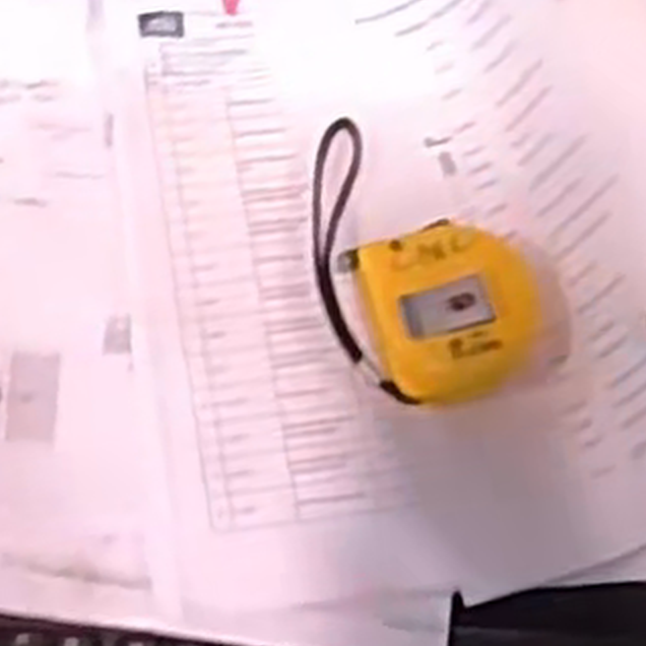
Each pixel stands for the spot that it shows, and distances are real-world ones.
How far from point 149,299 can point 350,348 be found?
8.8cm

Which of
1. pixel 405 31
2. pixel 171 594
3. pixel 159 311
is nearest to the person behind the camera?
pixel 171 594

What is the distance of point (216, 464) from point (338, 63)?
193 mm

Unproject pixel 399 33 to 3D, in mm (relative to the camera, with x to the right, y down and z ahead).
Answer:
(33, -126, 605)

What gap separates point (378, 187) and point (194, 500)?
0.527ft

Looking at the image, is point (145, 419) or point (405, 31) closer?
point (145, 419)

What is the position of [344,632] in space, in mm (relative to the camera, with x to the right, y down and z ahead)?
(9, 121, 502)

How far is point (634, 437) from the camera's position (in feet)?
1.70

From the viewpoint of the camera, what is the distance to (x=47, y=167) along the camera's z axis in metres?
0.57

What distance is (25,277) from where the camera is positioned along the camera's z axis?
55.2cm

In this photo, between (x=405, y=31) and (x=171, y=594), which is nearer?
(x=171, y=594)

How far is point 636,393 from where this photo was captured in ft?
1.71

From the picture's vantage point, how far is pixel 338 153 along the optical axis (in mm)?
580

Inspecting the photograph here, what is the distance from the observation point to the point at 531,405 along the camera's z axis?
1.771 feet

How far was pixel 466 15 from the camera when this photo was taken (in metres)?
0.59

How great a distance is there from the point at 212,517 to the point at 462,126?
20.5cm

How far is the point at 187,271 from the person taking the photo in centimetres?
55.6

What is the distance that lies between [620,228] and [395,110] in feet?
0.39

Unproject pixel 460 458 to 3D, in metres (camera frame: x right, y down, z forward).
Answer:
(0.055, 0.055, 0.533)

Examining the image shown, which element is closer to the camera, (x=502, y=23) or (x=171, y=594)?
(x=171, y=594)

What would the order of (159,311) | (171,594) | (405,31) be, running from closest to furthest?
(171,594)
(159,311)
(405,31)

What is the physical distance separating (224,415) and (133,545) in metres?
0.07

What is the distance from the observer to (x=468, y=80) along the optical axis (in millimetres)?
588
